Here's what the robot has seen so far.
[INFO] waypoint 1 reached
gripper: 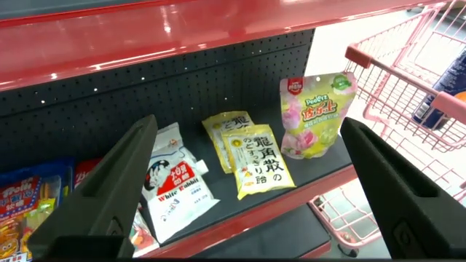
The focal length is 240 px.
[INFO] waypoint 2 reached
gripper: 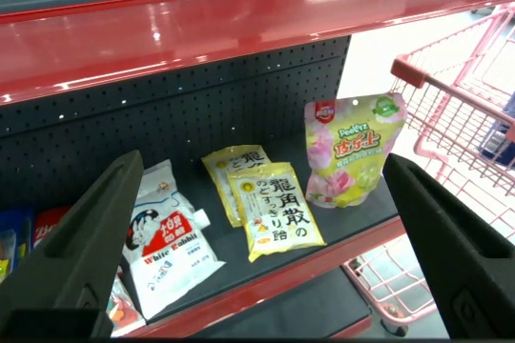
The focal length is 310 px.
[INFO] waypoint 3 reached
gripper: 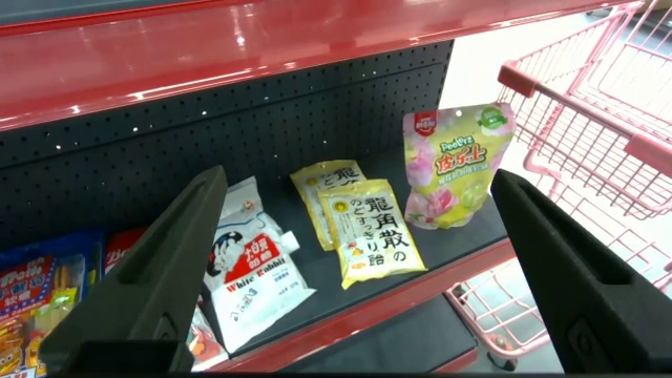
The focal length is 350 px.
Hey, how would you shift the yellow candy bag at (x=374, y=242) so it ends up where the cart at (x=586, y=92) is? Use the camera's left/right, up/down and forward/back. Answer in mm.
513 mm right, 309 mm up and 247 mm forward.

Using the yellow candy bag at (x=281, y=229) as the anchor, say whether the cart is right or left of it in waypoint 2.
Right.

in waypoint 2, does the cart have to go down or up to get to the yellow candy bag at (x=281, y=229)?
Down.

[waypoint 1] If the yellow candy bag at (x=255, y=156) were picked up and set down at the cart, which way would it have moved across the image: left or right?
Right.

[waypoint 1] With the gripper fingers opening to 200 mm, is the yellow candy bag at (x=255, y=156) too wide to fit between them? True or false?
False.

